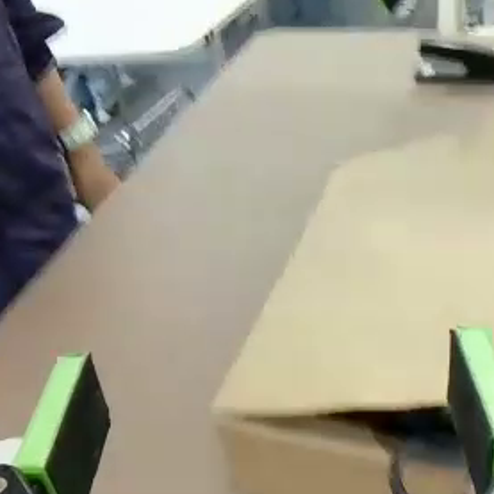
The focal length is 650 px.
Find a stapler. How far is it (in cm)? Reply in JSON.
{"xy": [448, 61], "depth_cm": 79.9}
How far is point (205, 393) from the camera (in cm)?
43.9
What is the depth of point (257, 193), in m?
0.638
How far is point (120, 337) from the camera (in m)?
0.495
